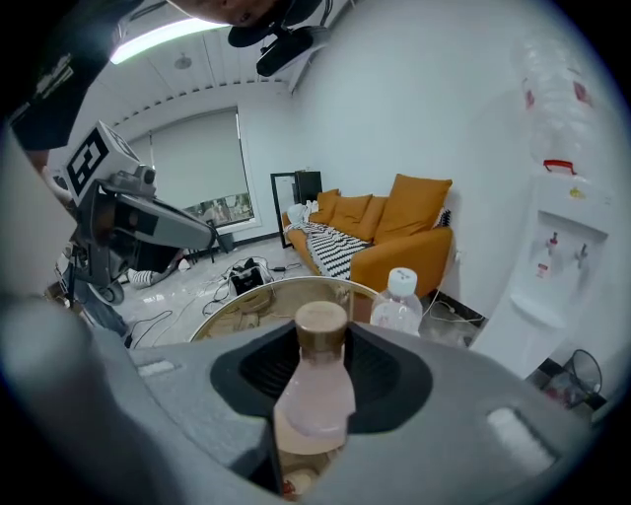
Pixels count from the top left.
sensor-to-spot at pixel <317, 238> distance: 4.2 ft
direct distance the spot at pixel <243, 169>–the spot at pixel <317, 238>: 7.7 ft
lens-to-spot at pixel <218, 312> distance: 1.4 ft
the spot at pixel <302, 249> z distance from camera: 4.5 ft
the spot at pixel <243, 169> distance to camera: 8.1 ft
the spot at pixel <287, 209> range from camera: 6.9 ft
the spot at pixel <288, 149> depth estimate: 8.1 ft
